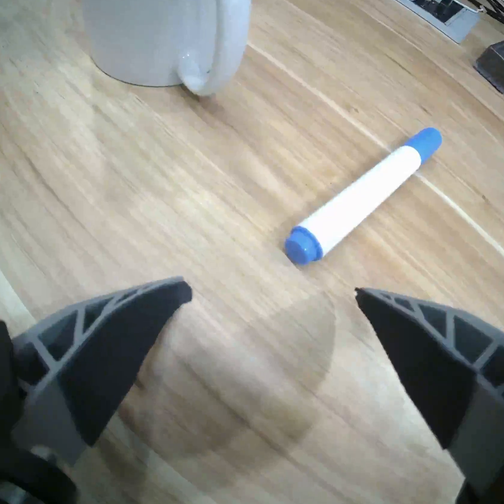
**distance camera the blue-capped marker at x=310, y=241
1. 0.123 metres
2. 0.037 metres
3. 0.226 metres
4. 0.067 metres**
1

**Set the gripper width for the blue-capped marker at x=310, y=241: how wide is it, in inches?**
0.7 inches

